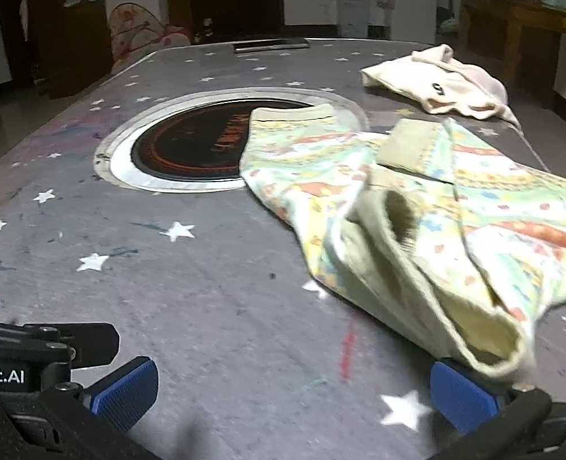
Tell me if pixel <190, 171> is beyond 1 m from the camera. Answer yes or no. Answer: No.
Tell me if pixel <191, 14> is beyond 8 m from the camera. Answer yes or no. Answer: No.
Tell me if pixel <224, 141> is beyond 0.3 m from the camera. Answer yes or no. Answer: Yes.
